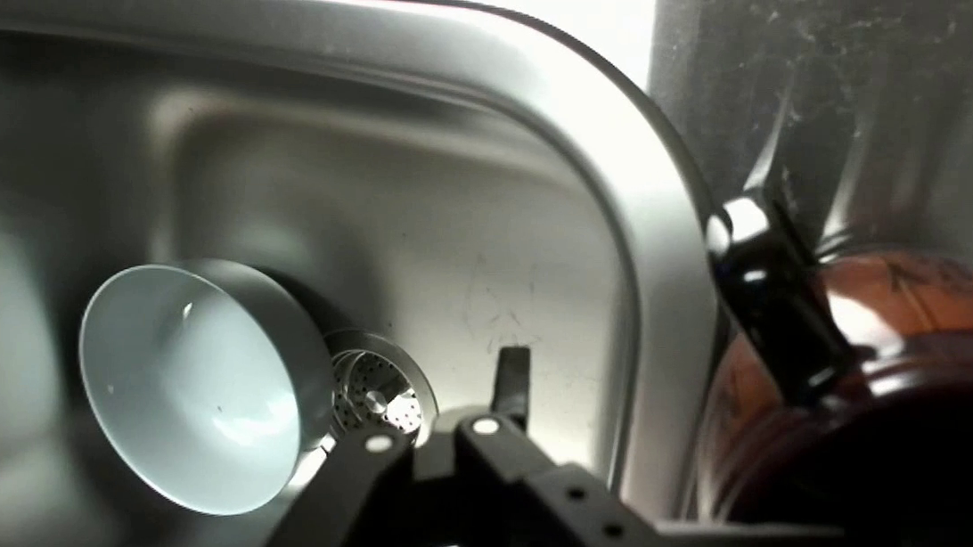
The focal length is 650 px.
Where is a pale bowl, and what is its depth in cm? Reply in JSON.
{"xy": [183, 384], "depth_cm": 50.0}
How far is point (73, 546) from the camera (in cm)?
46.0
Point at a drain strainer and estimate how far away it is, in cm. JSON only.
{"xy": [374, 396], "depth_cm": 46.3}
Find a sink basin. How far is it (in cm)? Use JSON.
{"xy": [584, 134], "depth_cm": 20.7}
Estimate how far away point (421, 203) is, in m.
0.41
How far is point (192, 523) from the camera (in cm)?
51.0
